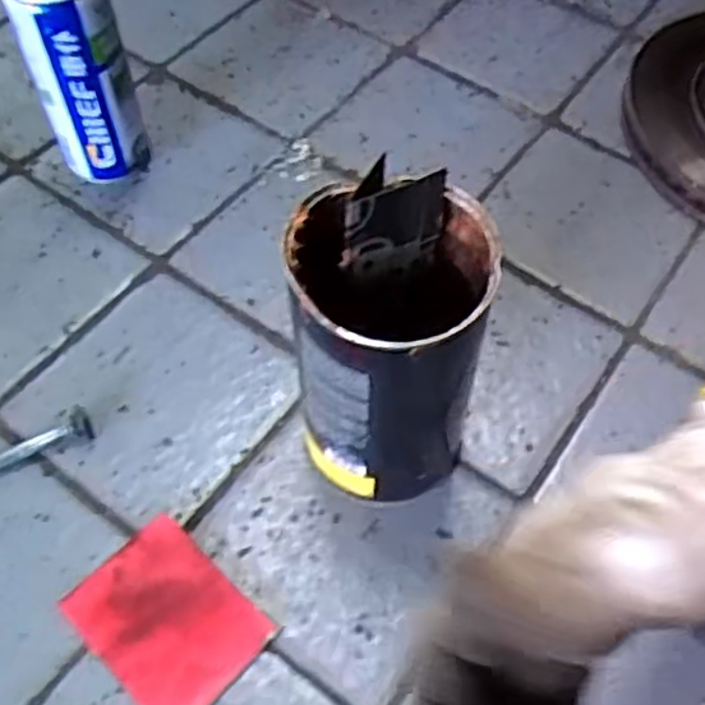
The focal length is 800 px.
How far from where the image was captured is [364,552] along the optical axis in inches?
18.72

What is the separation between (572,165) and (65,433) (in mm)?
435

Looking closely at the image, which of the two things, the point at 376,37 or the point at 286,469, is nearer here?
the point at 286,469

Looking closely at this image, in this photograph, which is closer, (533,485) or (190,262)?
(533,485)

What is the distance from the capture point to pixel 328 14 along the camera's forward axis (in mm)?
748

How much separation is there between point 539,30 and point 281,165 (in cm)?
29.6

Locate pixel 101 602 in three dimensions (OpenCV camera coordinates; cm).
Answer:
(-13.8, 13.7, 45.6)

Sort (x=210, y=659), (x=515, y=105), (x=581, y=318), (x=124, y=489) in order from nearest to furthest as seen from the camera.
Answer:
(x=210, y=659) < (x=124, y=489) < (x=581, y=318) < (x=515, y=105)

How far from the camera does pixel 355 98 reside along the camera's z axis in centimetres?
68.5

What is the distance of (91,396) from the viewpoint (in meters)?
0.531

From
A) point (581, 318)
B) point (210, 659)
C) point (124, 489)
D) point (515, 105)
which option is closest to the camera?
point (210, 659)

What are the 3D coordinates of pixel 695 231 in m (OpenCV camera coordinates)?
(0.267, -0.094, 0.612)

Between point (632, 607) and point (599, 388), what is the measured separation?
32.4cm

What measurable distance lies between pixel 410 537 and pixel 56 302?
29.5 cm

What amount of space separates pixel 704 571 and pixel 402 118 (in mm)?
520

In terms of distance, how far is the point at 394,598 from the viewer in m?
0.460

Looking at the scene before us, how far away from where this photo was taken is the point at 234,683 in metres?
0.436

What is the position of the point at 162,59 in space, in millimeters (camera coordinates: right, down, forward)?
(-169, -262, 714)

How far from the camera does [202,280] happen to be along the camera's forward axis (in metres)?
0.580

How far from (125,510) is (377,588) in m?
0.157

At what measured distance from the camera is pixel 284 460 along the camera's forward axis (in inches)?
19.96

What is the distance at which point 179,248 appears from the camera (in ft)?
1.971

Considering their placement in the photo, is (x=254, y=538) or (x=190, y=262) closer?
(x=254, y=538)
